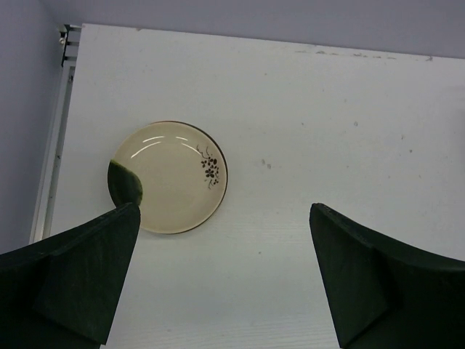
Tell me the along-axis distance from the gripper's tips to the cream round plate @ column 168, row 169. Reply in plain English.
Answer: The approach depth from the fingertips to the cream round plate is about 17.4 centimeters.
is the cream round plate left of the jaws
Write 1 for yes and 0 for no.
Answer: 1
